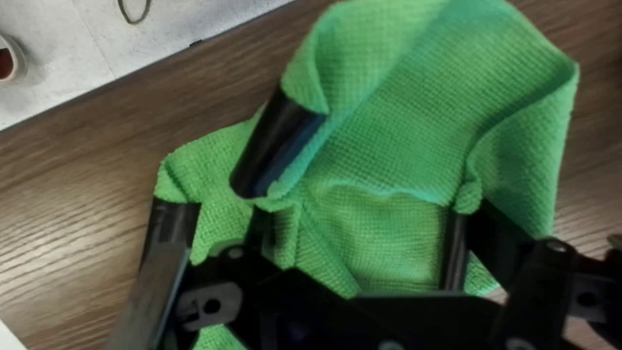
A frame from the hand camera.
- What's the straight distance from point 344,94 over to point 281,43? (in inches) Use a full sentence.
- The vector from point 344,94 to point 281,43 has a length of 1.9 inches.
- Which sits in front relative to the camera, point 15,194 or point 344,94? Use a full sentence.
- In the comparison between point 15,194 and point 344,94, the closer to the camera is point 344,94.
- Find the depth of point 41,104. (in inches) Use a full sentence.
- The camera sees point 41,104 at a depth of 34.5 inches.
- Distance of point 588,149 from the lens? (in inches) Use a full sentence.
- Point 588,149 has a depth from the camera of 6.2 inches.
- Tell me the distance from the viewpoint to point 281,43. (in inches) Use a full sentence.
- Point 281,43 sits 5.8 inches from the camera.
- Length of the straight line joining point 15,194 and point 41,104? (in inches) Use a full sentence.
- Between point 15,194 and point 41,104, the distance is 35.7 inches.
